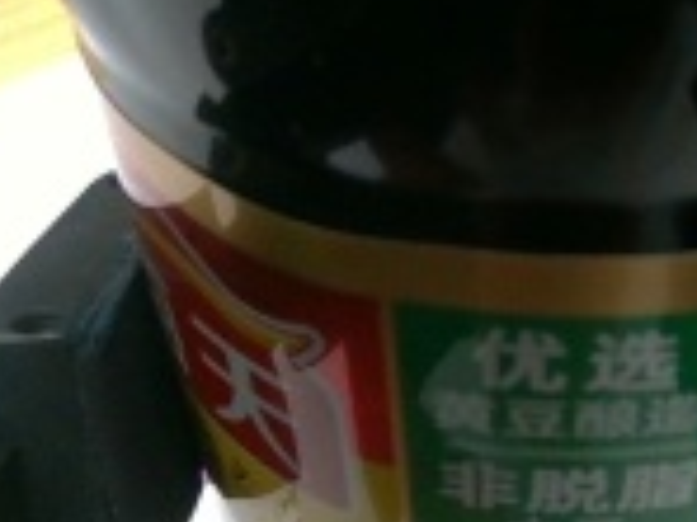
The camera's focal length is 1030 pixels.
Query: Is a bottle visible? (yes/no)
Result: yes
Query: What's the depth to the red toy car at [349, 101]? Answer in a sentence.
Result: This photo doesn't show any red toy car.
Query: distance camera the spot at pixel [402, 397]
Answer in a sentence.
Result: By my estimate, the spot at pixel [402, 397] is 0.064 meters from the camera.
